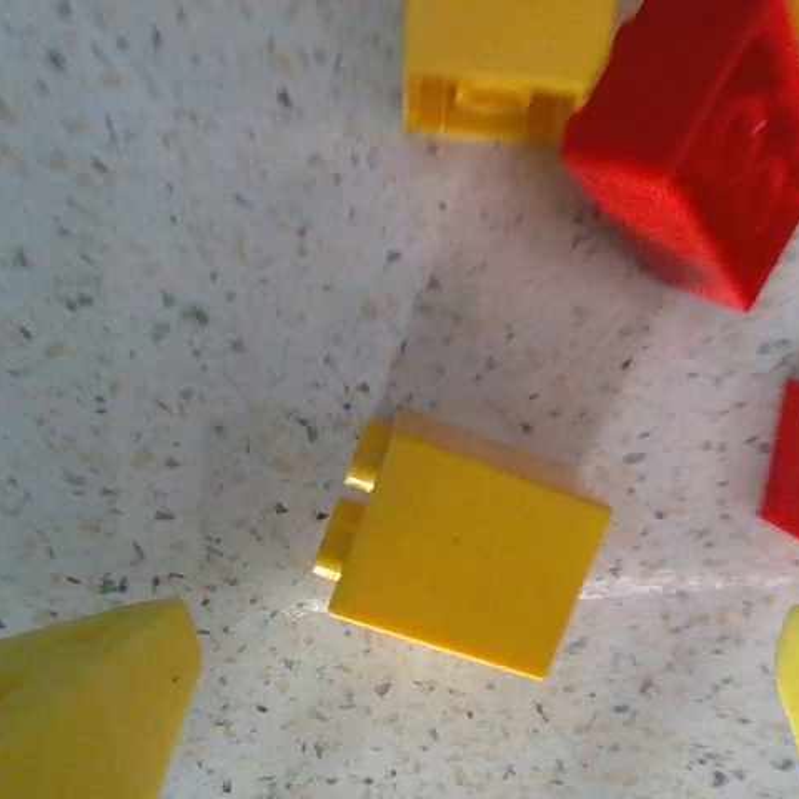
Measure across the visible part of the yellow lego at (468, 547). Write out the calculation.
True size ≈ 4.2 cm
Edges: (340, 501), (579, 588)
Size in the image = √((579 − 340)² + (588 − 501)²) = 254 px
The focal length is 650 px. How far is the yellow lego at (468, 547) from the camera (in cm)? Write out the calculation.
Depth = focal length × true size ÷ size in the image = 650 × 4.2 ÷ 254 = 10.7 cm
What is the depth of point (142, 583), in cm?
13.0
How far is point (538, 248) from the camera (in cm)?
13.1
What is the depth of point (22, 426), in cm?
12.4
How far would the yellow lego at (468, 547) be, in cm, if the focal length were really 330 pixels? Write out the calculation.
Depth = focal length × true size ÷ size in the image = 330 × 4.2 ÷ 254 = 5.5 cm
